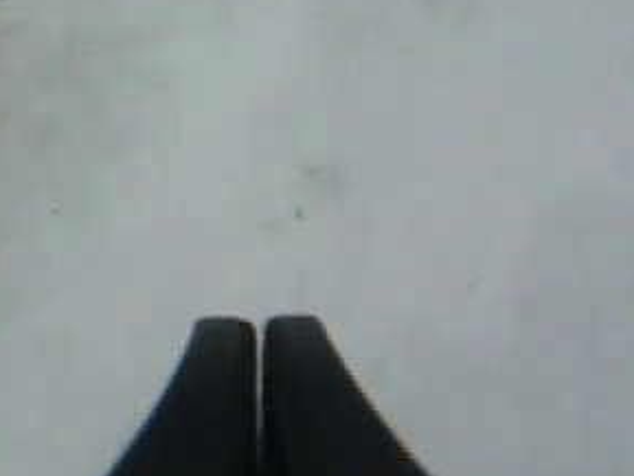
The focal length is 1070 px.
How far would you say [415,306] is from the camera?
215 mm

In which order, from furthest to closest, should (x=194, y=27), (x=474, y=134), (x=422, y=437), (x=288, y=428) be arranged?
(x=194, y=27) > (x=474, y=134) > (x=422, y=437) > (x=288, y=428)

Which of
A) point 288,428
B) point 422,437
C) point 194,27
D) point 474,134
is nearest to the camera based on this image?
point 288,428

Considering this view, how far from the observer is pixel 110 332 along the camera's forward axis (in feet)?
0.766

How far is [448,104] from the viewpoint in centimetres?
23.5

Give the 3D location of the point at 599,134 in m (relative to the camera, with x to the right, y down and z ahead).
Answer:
(0.057, -0.021, 0.220)

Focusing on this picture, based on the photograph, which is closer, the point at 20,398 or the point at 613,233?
the point at 613,233

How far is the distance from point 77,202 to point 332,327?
0.243 feet

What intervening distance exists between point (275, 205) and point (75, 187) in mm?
53

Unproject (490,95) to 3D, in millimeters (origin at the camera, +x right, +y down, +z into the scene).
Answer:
(37, -31, 233)

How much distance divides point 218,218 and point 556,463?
8.8cm

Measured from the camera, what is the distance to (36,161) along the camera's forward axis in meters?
0.264

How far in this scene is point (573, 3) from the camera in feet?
0.778

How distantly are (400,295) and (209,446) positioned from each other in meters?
0.129

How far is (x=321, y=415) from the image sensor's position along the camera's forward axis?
0.096 metres

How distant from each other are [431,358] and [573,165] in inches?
1.91

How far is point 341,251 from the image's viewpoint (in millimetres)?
226

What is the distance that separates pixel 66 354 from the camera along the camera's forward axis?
0.234 metres

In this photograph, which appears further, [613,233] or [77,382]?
[77,382]

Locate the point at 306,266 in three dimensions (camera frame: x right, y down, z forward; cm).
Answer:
(-0.2, 0.6, 22.6)

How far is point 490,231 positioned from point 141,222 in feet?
0.260

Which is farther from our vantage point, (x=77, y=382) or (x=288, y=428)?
(x=77, y=382)

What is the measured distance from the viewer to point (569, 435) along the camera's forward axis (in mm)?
195
